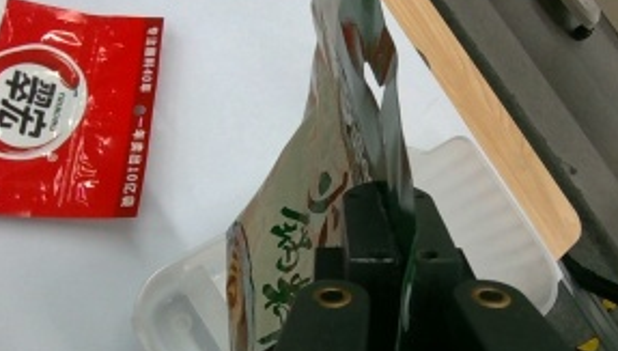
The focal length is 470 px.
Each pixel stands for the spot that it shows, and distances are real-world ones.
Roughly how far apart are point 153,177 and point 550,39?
1.696m

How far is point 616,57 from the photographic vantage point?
1745mm

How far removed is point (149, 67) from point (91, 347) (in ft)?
0.603

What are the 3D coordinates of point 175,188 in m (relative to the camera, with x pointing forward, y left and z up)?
(0.322, 0.089, -0.009)

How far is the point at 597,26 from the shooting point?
1765 millimetres

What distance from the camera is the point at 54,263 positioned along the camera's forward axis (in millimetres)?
278

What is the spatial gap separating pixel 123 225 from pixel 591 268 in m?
1.371

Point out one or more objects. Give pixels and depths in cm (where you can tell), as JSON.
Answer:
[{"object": "pouch", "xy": [311, 203]}, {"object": "tray", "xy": [483, 207], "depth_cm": 32.5}]

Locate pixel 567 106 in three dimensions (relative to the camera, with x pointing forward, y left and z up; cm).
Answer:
(151.7, -86.8, 23.2)

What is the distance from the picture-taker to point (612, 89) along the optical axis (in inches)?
64.96

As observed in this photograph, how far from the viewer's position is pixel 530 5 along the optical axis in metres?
1.663

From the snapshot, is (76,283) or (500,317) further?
(76,283)

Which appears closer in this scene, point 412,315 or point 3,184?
point 412,315

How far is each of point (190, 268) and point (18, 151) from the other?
0.409 ft

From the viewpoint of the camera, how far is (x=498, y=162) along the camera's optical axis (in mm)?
471

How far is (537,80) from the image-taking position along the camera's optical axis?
1515mm

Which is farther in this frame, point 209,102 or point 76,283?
point 209,102

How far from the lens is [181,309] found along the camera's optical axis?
289mm
